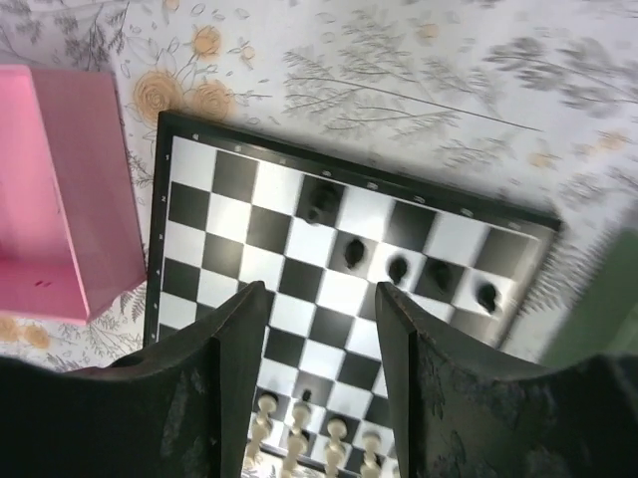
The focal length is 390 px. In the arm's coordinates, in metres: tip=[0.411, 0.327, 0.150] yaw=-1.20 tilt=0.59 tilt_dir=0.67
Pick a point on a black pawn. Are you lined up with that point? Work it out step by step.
Black pawn: at (397, 269)
Spot straight below the gripper: (356, 216)
Gap right in the picture ≈ 0.029 m
Gap up in the picture ≈ -0.035 m
Picture right, in the arm's axes = (cos(yaw), sin(yaw)) = (cos(-1.20), sin(-1.20)) = (0.362, -0.932)
Picture up, in the arm's axes = (-sin(yaw), cos(yaw)) = (0.932, 0.362)
Move = gap right · picture right + gap up · picture up = 0.029 · (0.362, -0.932) + (-0.035) · (0.932, 0.362) = (-0.022, -0.040) m
Target = tip + move = (0.411, 0.327) + (-0.022, -0.040) = (0.389, 0.287) m
Length of the move = √((-0.022)² + (-0.040)²) = 0.046 m
Lined up (within 0.02 m)? 0.046 ≥ 0.02, so no
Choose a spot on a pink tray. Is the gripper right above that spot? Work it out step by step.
Pink tray: at (76, 238)
Spot straight below the gripper: (356, 216)
Gap right in the picture ≈ -0.178 m
Gap up in the picture ≈ -0.009 m
Picture right, in the arm's axes = (cos(yaw), sin(yaw)) = (cos(-1.20), sin(-1.20)) = (0.362, -0.932)
Picture up, in the arm's axes = (-sin(yaw), cos(yaw)) = (0.932, 0.362)
Move = gap right · picture right + gap up · picture up = -0.178 · (0.362, -0.932) + (-0.009) · (0.932, 0.362) = (-0.073, 0.163) m
Target = tip + move = (0.411, 0.327) + (-0.073, 0.163) = (0.338, 0.490) m
Length of the move = √((-0.073)² + 0.163²) = 0.179 m
Lined up (within 0.02 m)? 0.179 ≥ 0.02, so no
